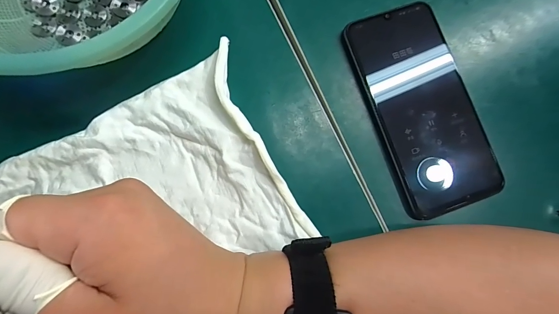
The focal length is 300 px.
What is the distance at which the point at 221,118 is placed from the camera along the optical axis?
0.217m

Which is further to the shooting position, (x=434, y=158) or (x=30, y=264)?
(x=434, y=158)

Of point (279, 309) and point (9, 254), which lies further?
point (279, 309)

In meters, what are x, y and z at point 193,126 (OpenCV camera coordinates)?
(-0.060, -0.021, 0.211)

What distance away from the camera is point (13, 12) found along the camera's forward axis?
22.2 centimetres

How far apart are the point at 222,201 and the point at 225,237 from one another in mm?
25

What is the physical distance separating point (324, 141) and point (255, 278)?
0.110 metres

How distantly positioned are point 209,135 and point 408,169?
0.142 meters

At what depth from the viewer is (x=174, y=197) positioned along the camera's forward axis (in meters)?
0.212

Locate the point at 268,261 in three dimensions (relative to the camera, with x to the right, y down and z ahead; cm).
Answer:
(-0.6, 5.7, 16.4)

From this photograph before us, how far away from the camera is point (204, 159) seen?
0.213m

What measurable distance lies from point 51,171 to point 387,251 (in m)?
0.225

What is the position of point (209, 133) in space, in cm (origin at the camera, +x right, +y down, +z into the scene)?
(-4.8, -1.6, 20.8)

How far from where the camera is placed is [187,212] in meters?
0.211

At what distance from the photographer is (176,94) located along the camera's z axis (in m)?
0.215

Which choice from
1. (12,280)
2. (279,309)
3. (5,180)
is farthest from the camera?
(5,180)

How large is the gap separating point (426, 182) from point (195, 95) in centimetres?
17.6

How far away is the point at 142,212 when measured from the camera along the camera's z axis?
134 millimetres

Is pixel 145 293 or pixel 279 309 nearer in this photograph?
pixel 145 293

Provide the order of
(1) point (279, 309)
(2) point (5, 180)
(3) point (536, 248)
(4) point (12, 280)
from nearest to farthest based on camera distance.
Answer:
(4) point (12, 280) < (1) point (279, 309) < (3) point (536, 248) < (2) point (5, 180)

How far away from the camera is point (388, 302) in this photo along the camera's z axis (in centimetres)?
14.7

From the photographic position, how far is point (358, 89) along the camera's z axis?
0.752ft

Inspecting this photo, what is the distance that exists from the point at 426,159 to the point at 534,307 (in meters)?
0.103
